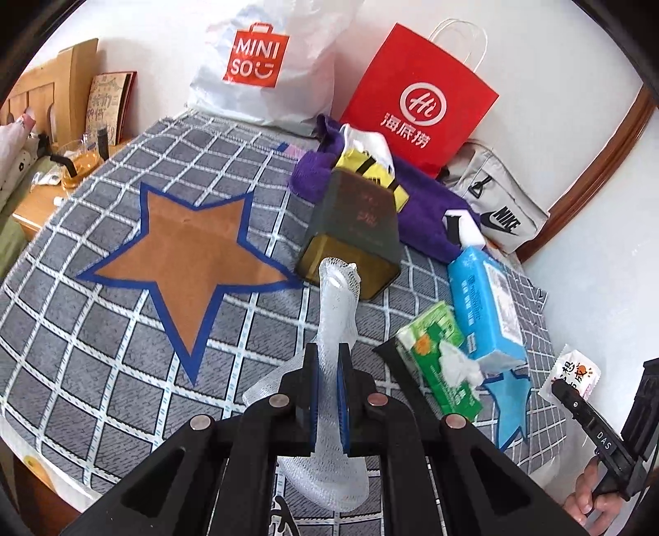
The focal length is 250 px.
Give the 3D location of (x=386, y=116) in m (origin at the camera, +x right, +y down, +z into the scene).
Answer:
(0.109, -0.304, 0.371)

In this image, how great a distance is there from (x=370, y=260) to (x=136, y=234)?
0.206 metres

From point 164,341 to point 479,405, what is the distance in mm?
311

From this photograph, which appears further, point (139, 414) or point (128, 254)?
point (128, 254)

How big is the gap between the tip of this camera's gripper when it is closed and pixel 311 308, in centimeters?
9.0

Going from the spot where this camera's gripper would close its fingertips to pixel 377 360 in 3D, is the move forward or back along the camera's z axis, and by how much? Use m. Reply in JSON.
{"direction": "forward", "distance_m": 0.086}

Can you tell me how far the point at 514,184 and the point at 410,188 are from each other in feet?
0.910

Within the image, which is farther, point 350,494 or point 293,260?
point 293,260

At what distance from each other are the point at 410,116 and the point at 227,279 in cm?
41.2

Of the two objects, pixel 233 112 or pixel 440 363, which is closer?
pixel 440 363

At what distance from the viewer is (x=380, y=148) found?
0.372 meters

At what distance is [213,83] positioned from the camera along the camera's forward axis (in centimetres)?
27.3

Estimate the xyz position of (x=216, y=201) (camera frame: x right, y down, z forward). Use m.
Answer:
(-0.112, -0.087, 0.234)

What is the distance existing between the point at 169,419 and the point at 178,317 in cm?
7.4

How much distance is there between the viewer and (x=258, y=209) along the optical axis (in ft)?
0.824

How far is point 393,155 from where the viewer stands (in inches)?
16.68

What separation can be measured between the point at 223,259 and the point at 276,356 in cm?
9.4

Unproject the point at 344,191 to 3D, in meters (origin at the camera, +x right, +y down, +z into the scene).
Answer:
(0.018, -0.089, 0.226)

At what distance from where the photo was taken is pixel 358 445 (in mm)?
64

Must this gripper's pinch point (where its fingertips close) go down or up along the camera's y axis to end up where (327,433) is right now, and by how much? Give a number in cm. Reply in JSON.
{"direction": "down", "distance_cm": 4.1}

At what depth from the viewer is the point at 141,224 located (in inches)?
7.16

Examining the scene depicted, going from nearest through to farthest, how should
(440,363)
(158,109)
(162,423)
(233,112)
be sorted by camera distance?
(162,423) < (440,363) < (233,112) < (158,109)

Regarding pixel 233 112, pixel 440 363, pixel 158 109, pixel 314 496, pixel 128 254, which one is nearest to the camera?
pixel 314 496

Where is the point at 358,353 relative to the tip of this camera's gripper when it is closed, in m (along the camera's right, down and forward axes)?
(0.028, 0.023, 0.081)

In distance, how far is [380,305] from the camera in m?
0.254

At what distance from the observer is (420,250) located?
0.337 metres

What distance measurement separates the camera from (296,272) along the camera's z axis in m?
0.226
